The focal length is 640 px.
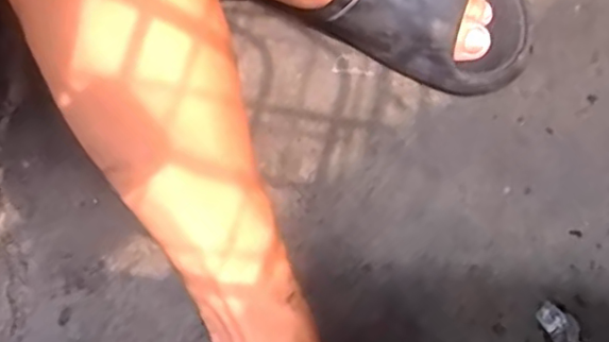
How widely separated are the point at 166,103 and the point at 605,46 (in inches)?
14.52

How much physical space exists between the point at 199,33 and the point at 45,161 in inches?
10.25

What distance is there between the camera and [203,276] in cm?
32.7

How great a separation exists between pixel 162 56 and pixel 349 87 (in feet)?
0.784

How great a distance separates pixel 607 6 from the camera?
50.4 cm

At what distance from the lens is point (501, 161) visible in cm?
47.5

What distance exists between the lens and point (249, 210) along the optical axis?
31.9 cm

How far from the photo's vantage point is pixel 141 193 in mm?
309

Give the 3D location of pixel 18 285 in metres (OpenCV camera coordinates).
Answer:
(-0.205, 0.081, 0.468)

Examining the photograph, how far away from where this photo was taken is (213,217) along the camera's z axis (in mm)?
312

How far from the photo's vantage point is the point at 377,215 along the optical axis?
0.471m

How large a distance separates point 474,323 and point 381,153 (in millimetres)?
137

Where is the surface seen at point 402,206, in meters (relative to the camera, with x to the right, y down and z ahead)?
(0.072, 0.025, 0.472)

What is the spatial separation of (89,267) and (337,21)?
0.831ft

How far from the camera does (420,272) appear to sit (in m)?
0.460

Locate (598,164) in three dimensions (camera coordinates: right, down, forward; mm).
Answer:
(217, -6, 470)

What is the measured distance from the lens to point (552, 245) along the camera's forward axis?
459mm
